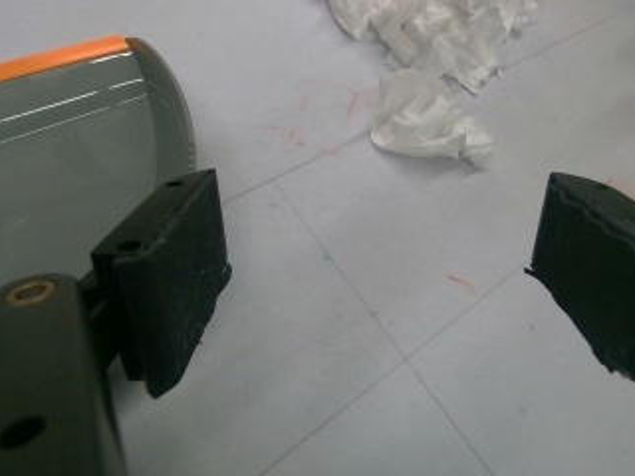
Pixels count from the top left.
I want to know how far the point at [383, 375] is from the camera.
0.153 metres

how far the point at [290, 417] from the point at [368, 181]
0.103 metres

Give an estimate of the distance between the point at [378, 326] and the dustpan seen at [32, 149].
0.152 metres

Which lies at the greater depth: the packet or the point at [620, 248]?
can't see any packet

